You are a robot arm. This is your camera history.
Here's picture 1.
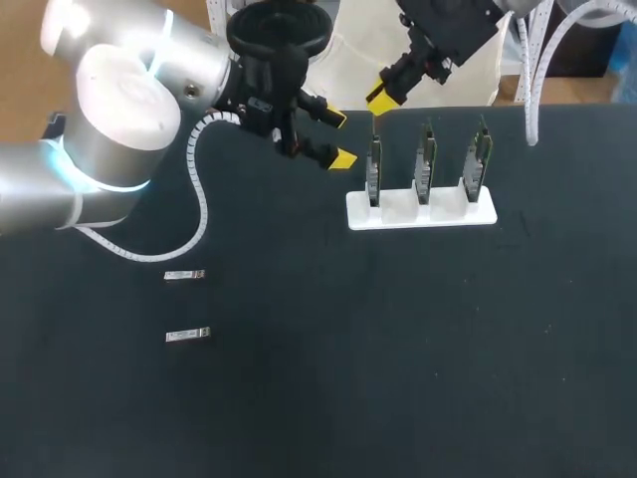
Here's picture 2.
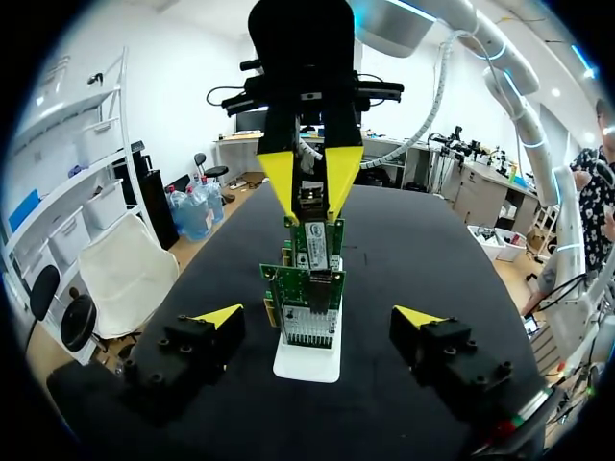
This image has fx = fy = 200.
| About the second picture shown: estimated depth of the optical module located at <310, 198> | 0.1 metres |
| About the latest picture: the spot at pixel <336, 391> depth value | 0.2 metres |
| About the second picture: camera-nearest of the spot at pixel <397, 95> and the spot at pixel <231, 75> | the spot at pixel <397, 95> |
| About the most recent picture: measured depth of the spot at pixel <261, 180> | 3.0 metres |
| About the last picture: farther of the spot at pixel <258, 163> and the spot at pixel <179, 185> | the spot at pixel <258, 163> |
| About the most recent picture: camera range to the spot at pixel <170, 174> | 1.8 metres |
